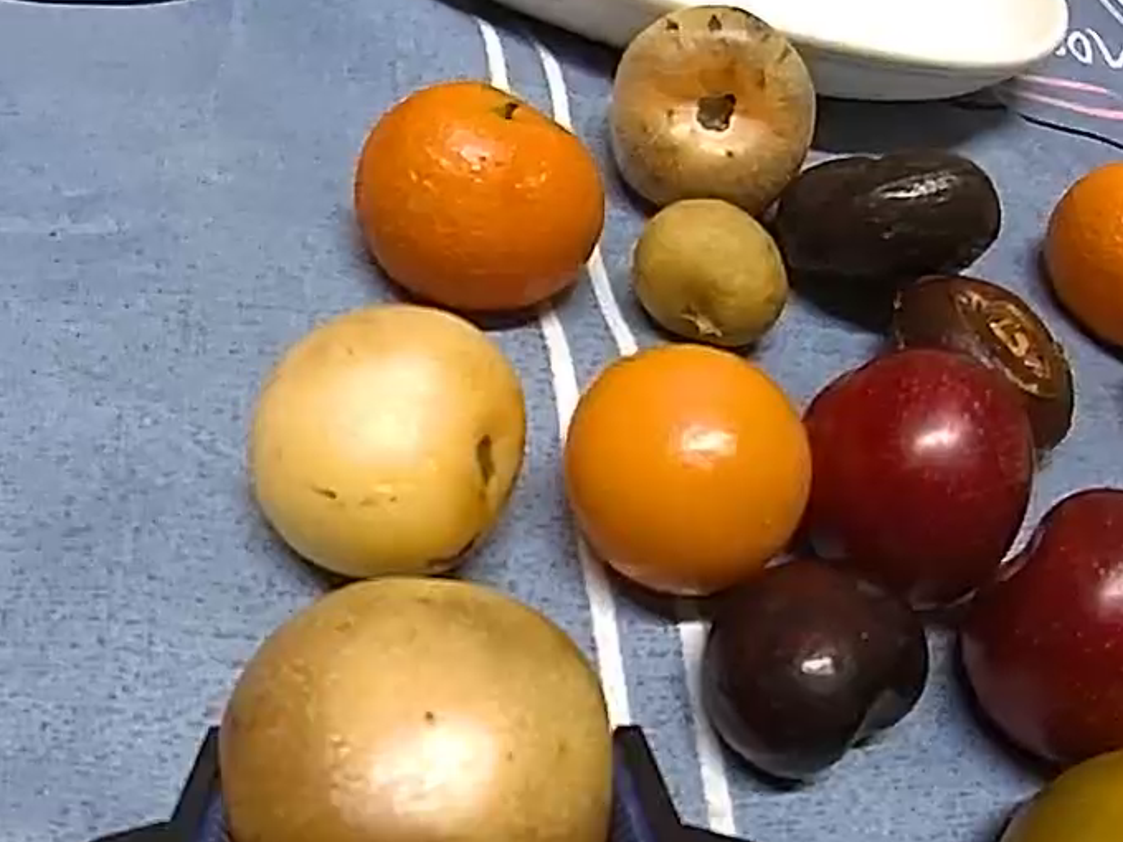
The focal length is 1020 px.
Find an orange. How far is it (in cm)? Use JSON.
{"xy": [479, 207], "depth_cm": 16.1}
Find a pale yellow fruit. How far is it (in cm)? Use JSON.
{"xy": [387, 423], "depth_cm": 12.8}
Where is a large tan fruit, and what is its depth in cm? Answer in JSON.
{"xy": [415, 743], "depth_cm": 9.8}
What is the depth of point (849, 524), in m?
0.134
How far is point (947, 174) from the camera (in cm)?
17.2
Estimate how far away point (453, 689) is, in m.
0.101
